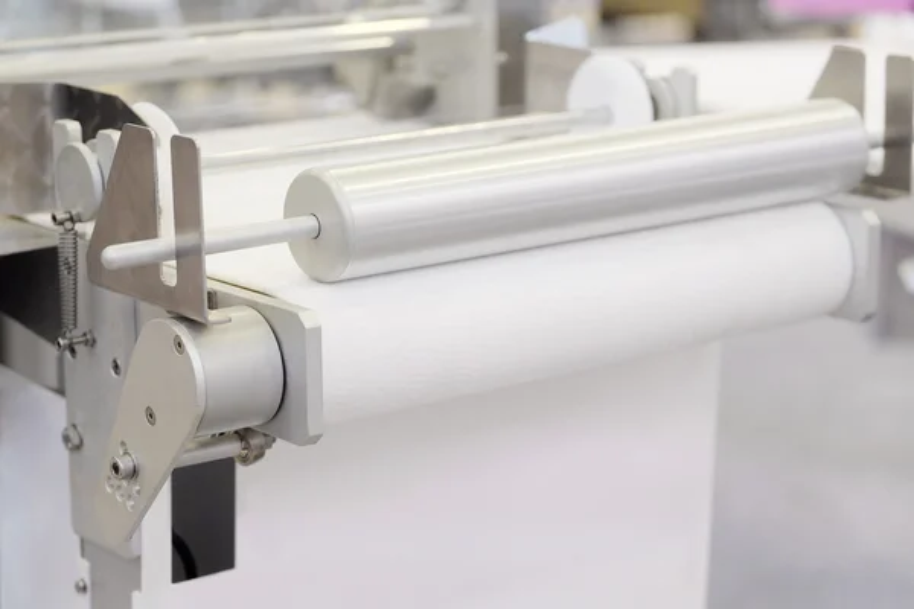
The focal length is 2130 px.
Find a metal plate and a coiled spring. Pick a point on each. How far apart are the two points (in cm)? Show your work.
Metal plate: at (148, 427), depth ≈ 132.9 cm
Coiled spring: at (69, 283), depth ≈ 146.0 cm
Gap in the image plane ≈ 11.6 cm
Depth gap = 146.0 − 132.9 = 13.1 cm
Total distance = √(gap in the image plane² + depth gap²) = √(11.6² + 13.1²) = 17.5 cm
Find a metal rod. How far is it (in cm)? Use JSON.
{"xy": [573, 188], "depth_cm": 143.1}
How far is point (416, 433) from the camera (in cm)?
164.6
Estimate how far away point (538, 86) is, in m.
1.888
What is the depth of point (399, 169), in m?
1.372
